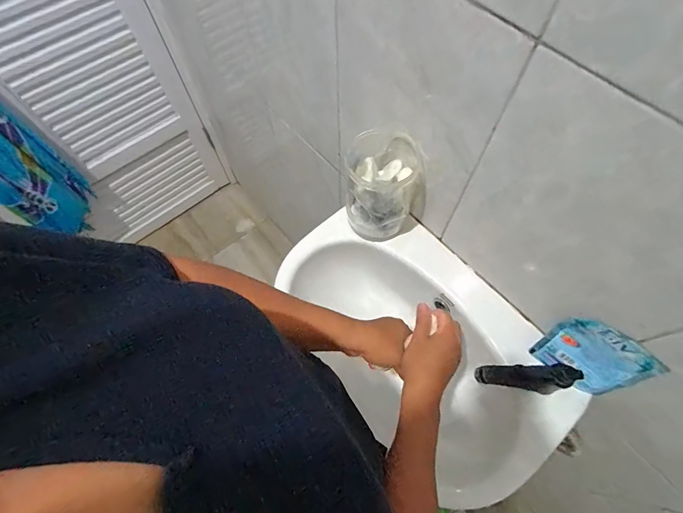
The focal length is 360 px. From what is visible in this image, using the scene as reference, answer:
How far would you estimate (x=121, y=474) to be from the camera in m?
0.167

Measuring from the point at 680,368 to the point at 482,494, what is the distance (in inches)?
10.24

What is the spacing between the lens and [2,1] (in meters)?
0.808

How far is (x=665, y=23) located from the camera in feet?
0.737

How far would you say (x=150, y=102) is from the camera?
1187mm

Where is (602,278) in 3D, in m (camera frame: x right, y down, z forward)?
(0.282, 0.024, 0.393)

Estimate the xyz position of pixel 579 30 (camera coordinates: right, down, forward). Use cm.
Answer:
(16.9, -16.0, 25.8)

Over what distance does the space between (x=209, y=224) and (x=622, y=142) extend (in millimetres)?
1489

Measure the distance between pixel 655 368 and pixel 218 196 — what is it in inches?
60.49

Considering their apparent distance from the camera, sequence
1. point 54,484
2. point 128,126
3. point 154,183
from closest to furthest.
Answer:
point 54,484, point 128,126, point 154,183

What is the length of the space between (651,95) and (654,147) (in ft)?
0.125

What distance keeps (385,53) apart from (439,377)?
0.377 metres

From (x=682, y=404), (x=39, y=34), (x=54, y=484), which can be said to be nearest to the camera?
(x=54, y=484)

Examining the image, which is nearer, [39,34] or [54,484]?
[54,484]

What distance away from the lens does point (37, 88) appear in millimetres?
964

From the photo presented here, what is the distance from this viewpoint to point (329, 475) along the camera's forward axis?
318mm

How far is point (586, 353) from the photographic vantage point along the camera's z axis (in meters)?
0.452

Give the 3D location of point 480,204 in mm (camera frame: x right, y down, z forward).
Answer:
(176, -65, 463)

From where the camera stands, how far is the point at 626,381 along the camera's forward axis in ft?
1.415

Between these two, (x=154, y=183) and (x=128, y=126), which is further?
(x=154, y=183)

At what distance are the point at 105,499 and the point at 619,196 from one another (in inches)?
16.08

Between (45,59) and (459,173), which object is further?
(45,59)

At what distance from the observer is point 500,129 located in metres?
0.364
